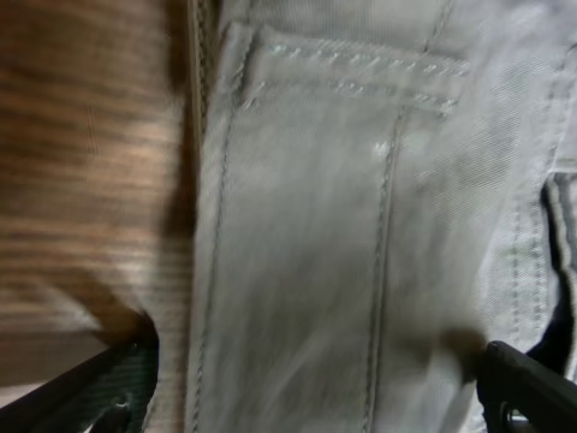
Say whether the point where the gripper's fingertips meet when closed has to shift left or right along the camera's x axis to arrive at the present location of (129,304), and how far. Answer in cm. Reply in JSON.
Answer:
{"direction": "left", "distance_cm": 4.2}

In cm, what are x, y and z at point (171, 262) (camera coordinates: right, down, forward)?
(-2.6, 1.0, 9.0)

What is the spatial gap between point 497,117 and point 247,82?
6.1 cm

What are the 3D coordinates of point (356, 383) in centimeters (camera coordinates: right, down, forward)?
(1.7, 4.2, 9.7)

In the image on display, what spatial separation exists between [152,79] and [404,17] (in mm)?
52

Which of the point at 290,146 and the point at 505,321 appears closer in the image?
the point at 290,146

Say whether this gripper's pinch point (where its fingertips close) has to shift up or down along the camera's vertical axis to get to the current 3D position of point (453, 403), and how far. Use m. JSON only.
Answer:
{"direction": "down", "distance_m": 0.017}

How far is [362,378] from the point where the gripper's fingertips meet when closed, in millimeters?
14

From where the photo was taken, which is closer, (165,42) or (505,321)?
(165,42)

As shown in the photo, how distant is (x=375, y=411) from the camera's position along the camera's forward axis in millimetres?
99

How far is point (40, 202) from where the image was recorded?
7.6 centimetres

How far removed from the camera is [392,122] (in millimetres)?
85

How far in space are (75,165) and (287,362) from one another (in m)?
0.063

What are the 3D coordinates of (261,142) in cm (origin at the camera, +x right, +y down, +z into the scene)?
(-0.5, -1.5, 8.0)

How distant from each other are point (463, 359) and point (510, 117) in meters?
0.064

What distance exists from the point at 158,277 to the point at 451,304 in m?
0.073

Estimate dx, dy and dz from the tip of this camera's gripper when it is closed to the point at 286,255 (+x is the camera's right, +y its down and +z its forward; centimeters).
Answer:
(-0.7, -2.5, -0.6)

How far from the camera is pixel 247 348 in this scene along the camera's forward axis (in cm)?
9.2

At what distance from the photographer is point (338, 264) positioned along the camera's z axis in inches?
3.59

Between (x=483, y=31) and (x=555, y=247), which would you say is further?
(x=555, y=247)

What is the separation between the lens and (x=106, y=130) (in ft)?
0.246

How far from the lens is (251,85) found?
0.076 m

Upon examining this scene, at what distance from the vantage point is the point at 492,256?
99 millimetres

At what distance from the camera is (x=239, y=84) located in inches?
2.97
